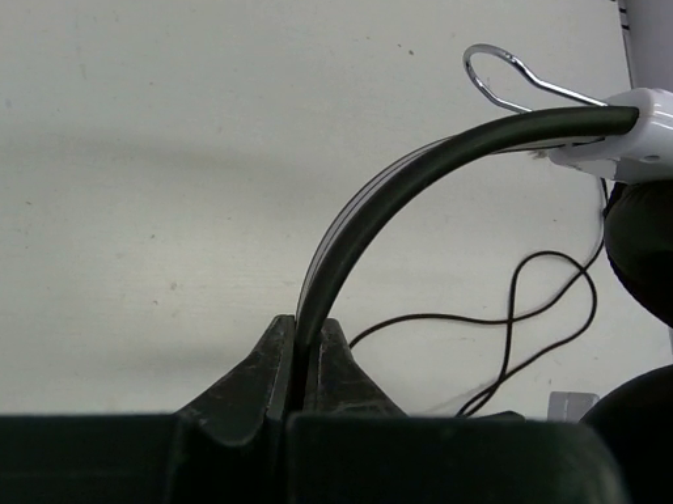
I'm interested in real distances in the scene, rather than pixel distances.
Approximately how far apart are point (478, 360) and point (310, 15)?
0.406 m

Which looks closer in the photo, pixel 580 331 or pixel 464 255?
pixel 464 255

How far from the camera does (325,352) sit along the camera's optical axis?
0.111 metres

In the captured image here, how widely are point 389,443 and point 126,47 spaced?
499 millimetres

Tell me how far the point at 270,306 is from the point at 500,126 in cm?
35.9

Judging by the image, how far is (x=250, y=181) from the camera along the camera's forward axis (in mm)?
478

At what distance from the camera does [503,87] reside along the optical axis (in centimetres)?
64.8

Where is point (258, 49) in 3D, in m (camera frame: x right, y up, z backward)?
(-0.077, 0.199, -0.509)

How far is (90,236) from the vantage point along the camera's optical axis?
0.409 m

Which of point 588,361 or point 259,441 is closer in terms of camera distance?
point 259,441

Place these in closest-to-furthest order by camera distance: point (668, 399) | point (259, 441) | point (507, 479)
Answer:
point (507, 479) → point (259, 441) → point (668, 399)

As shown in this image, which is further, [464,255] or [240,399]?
[464,255]

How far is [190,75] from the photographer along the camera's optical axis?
18.63 inches

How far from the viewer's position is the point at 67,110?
1.381 feet

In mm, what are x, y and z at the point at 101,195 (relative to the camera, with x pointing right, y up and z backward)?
(-193, 46, -419)

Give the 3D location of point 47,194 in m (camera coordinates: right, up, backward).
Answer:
(-0.228, 0.045, -0.402)

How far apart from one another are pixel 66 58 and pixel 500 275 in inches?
18.88

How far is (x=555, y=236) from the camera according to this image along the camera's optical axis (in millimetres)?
634

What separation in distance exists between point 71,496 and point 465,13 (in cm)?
70.9

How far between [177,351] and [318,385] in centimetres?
35.7

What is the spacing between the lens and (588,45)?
0.740 m

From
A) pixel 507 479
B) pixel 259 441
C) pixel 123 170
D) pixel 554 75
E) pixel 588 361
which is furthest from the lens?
pixel 554 75

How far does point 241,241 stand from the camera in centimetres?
46.3
